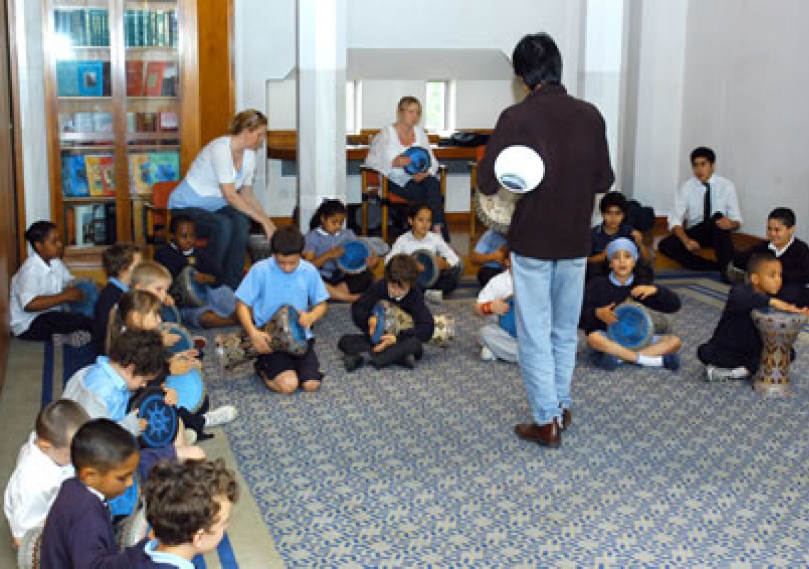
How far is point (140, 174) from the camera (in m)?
8.95
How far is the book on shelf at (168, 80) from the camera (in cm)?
885.9
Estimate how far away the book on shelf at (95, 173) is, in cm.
877.3
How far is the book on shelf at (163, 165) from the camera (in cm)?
899.2
